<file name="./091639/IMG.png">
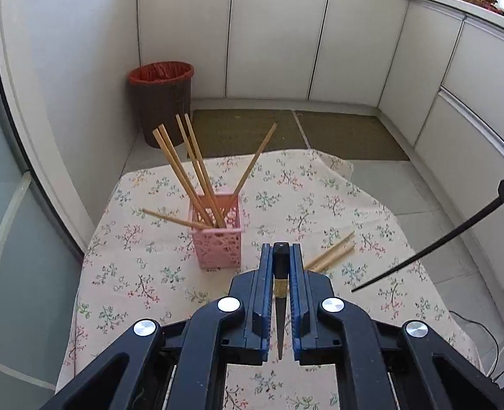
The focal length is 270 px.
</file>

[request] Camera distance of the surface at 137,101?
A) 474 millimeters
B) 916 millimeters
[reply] B
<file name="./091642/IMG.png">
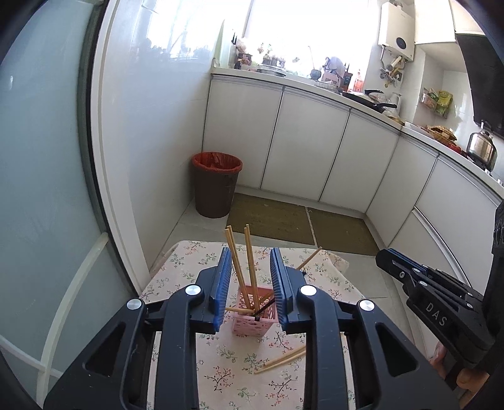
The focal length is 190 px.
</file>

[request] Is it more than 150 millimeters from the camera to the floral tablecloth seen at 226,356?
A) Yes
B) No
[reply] A
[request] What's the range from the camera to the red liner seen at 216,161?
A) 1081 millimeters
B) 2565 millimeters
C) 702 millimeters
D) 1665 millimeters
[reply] A
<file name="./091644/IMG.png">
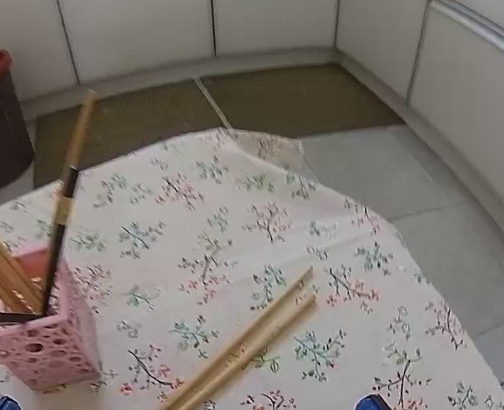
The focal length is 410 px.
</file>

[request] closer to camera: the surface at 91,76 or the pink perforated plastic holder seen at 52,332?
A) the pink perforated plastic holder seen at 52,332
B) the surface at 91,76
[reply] A
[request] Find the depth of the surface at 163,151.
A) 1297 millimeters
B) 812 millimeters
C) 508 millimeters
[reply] C
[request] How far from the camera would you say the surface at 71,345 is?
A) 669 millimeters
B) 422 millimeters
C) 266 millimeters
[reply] C
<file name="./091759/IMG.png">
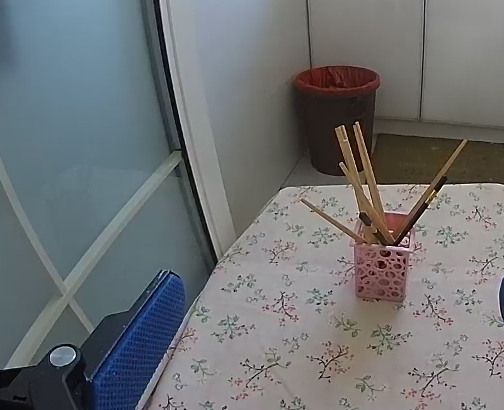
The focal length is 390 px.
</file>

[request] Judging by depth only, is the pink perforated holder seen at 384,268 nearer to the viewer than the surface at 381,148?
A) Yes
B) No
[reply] A
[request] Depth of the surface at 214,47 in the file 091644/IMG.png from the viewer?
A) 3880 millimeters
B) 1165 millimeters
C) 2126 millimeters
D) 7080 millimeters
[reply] B
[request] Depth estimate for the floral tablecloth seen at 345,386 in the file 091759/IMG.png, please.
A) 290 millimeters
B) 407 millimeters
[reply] B
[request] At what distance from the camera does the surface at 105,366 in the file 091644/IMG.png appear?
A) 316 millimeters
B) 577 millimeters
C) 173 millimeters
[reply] A
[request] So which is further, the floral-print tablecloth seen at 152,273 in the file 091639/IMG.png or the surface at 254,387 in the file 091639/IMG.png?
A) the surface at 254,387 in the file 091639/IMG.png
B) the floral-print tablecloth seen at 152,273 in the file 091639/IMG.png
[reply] B
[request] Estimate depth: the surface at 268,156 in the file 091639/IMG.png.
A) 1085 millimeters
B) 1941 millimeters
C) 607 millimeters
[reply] C
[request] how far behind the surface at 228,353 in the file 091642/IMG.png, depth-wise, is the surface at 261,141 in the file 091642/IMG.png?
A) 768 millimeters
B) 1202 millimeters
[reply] A
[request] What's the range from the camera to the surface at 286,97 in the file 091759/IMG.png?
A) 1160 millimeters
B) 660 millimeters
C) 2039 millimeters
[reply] A
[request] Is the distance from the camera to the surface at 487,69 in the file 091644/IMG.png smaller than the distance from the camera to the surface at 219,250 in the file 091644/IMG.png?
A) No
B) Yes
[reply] A
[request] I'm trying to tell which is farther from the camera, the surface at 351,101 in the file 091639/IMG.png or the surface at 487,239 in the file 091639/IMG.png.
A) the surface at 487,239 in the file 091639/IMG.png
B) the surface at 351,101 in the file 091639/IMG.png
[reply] B
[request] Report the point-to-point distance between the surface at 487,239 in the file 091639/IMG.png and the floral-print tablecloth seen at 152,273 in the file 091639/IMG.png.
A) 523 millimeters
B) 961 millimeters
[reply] B
